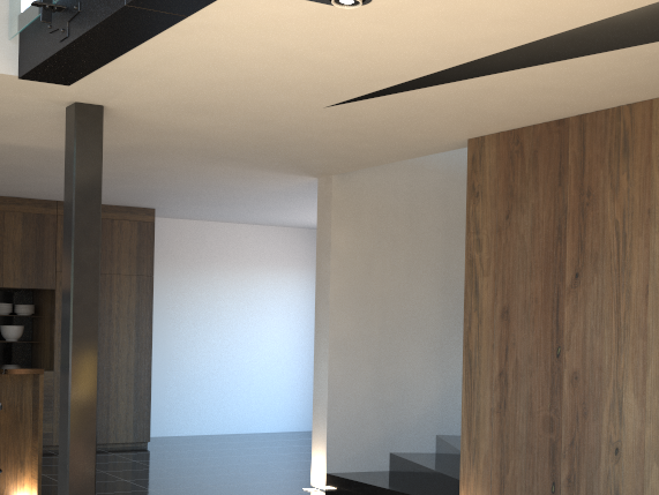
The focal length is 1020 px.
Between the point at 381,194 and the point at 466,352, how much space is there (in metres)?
2.43

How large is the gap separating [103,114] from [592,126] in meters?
2.87

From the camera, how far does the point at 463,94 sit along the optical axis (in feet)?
18.8

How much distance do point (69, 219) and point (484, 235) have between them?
8.85 feet

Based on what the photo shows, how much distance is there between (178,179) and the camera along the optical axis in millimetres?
9177

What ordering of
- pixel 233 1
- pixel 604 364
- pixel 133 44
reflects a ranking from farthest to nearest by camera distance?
pixel 604 364
pixel 133 44
pixel 233 1

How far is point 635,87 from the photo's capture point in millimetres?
5550

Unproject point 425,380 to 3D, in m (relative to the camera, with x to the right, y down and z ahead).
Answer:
(0.84, 1.17, 8.99)

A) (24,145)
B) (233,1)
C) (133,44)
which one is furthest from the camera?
(24,145)

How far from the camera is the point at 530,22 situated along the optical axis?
4.42 m

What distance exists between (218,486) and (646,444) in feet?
13.7

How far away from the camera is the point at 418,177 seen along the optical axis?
9.11 metres

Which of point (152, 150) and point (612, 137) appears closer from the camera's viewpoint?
point (612, 137)

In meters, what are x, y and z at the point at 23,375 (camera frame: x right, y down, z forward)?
(-2.36, 0.98, 7.71)

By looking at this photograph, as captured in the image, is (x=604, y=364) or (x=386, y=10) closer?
(x=386, y=10)

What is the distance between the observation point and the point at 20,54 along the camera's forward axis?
5369mm

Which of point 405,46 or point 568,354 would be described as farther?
point 568,354

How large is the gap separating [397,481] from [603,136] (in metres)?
3.50

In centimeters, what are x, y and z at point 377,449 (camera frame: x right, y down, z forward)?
(42, 176, 885)

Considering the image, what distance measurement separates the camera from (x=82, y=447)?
5.89 m

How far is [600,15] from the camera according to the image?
14.2 ft

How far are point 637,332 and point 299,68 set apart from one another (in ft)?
7.78

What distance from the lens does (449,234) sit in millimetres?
9103
